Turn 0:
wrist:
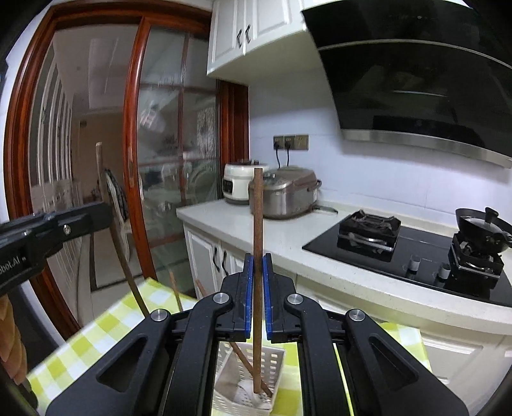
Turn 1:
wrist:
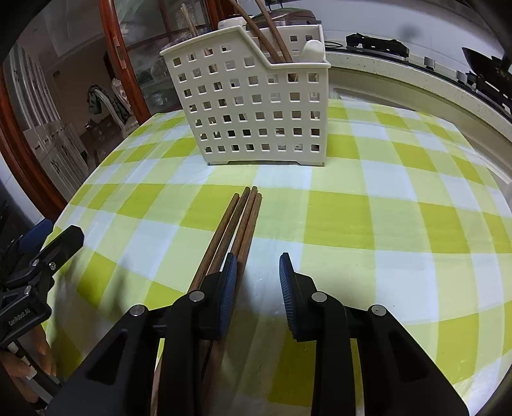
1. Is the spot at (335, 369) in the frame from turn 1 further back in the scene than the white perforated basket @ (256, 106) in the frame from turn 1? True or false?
False.
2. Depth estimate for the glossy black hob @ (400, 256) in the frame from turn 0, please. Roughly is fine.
19 inches.
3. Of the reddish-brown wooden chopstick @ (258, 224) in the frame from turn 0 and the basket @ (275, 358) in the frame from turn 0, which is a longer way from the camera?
The basket.
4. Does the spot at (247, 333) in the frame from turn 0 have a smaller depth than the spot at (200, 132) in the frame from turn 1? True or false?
True.
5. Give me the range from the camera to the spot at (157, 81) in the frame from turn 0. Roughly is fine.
36 inches.
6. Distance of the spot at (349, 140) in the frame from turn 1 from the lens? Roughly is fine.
9 inches.
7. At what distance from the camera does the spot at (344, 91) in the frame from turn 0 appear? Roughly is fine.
26 inches.
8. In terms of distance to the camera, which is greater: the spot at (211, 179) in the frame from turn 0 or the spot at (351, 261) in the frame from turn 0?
The spot at (211, 179) in the frame from turn 0.
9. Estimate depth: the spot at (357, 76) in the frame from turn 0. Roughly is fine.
22 inches.
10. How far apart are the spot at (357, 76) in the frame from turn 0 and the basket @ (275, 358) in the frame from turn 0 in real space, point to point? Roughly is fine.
35 inches.
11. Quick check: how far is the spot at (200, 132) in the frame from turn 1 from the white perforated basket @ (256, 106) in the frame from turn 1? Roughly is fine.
3 inches.
